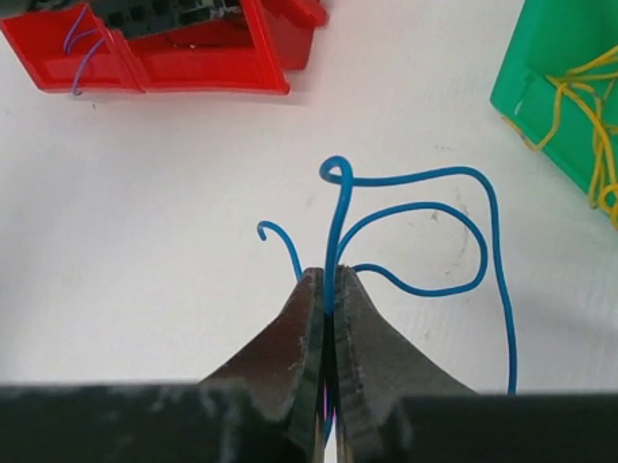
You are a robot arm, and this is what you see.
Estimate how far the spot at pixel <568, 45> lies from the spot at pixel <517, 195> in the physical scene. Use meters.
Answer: Roughly 0.073 meters.
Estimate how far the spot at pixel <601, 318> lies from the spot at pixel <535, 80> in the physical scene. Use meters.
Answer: Roughly 0.106 meters.
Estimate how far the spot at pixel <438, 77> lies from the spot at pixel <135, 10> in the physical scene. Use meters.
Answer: Roughly 0.163 meters.
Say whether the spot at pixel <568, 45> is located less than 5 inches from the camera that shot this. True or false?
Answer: False.
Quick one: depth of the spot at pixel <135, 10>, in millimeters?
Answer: The depth is 298 millimeters.
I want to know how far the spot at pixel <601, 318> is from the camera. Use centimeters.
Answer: 24.7 centimeters or so.
